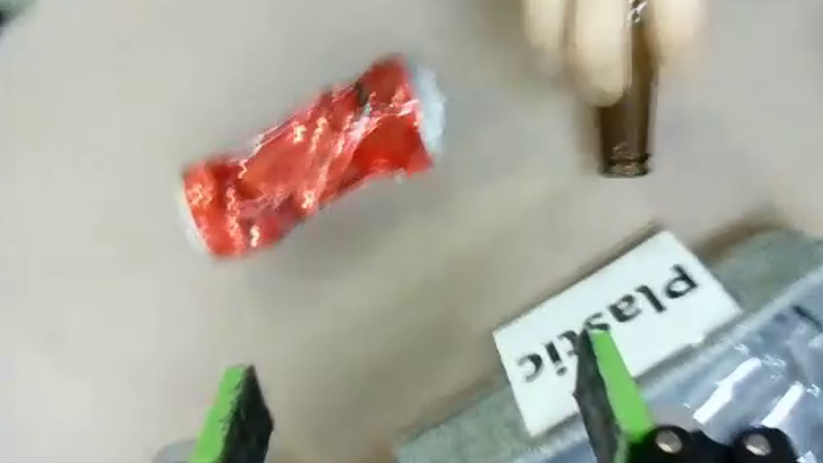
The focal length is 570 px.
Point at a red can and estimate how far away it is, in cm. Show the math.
Location: (311, 160)
Opposite edges: (188, 218), (441, 96)
Size in the image = √((441 - 188)² + (218 - 96)²) = 281 px
True size ≈ 13.0 cm
Depth = focal length · true size / size in the image = 570 · 13.0 / 281 = 26.4 cm
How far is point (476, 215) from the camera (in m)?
0.297
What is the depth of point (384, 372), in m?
0.313
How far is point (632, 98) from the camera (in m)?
0.249
